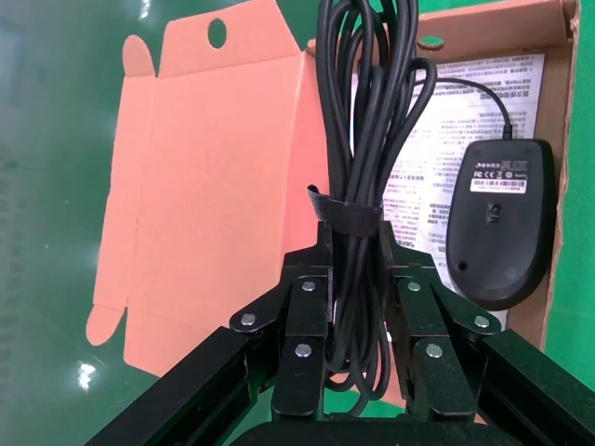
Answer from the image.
The spot at pixel 383,140 lies at roughly 13.8 cm from the camera.
The spot at pixel 473,326 appears at a camera distance of 10.1 cm.
The 3D distance between the spot at pixel 293,360 and the spot at pixel 358,267 comes to 6.4 cm.
Going straight from the spot at pixel 453,303 to the spot at pixel 402,131 covers 6.4 cm.
The camera depth at the spot at pixel 453,303 is 11.1 cm.
